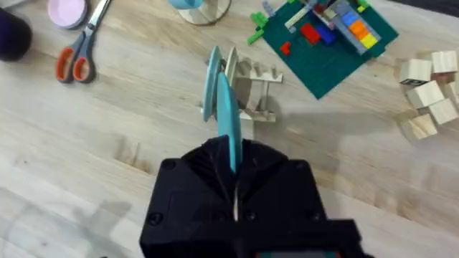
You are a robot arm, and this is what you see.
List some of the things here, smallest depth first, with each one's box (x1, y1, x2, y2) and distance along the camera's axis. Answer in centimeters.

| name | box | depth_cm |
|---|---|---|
| colorful toy brick | [361, 34, 377, 49] | 35.1 |
| colorful toy brick | [341, 11, 359, 27] | 35.4 |
| wooden block | [427, 99, 459, 125] | 36.4 |
| wooden block | [401, 114, 437, 140] | 36.7 |
| wooden block | [425, 51, 458, 73] | 37.0 |
| wooden block | [407, 81, 445, 109] | 37.1 |
| wooden block | [399, 59, 432, 86] | 37.5 |
| colorful toy brick | [315, 24, 336, 44] | 40.4 |
| colorful toy brick | [301, 24, 321, 44] | 41.0 |
| green building baseplate | [262, 1, 398, 99] | 42.3 |
| colorful toy brick | [280, 42, 291, 55] | 42.5 |
| colorful toy brick | [247, 29, 264, 45] | 43.9 |
| orange-handled scissors | [55, 0, 111, 83] | 49.4 |

